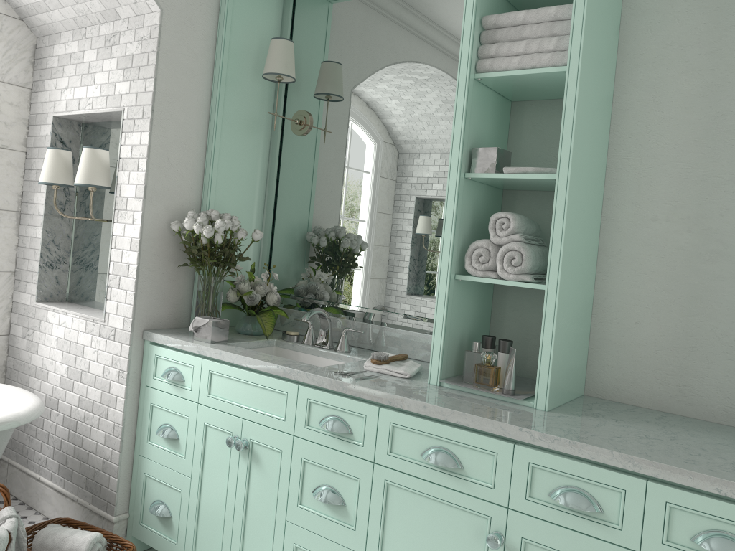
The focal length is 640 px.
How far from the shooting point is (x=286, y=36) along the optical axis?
3.73m

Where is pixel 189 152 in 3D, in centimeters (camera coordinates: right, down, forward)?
(-94, -51, 337)

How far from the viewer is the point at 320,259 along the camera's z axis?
3.51 meters

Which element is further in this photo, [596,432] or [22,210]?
[22,210]

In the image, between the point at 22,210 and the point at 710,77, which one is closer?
the point at 710,77

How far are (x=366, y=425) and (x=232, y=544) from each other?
94 centimetres

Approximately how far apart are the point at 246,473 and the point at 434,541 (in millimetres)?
930

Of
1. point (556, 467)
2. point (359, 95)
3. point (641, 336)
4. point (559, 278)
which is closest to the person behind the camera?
point (556, 467)

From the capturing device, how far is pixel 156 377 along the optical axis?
3.15 meters

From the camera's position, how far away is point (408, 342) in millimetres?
3144

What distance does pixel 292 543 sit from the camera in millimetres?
2592

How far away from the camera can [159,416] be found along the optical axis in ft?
10.3

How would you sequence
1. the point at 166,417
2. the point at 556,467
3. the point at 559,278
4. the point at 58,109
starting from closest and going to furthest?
the point at 556,467, the point at 559,278, the point at 166,417, the point at 58,109

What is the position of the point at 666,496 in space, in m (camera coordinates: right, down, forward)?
(0.85, 0.70, 1.80)

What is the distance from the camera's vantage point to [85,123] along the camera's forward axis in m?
3.82

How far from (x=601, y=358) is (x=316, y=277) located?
1569mm

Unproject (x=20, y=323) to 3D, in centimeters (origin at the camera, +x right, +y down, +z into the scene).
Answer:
(-207, 45, 380)

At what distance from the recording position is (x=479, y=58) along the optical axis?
102 inches

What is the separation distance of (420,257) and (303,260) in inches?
30.0

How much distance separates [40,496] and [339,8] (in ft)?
10.5

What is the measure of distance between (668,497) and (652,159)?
133 cm

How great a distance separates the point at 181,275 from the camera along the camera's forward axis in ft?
11.1

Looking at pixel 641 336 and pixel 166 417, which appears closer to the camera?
pixel 641 336
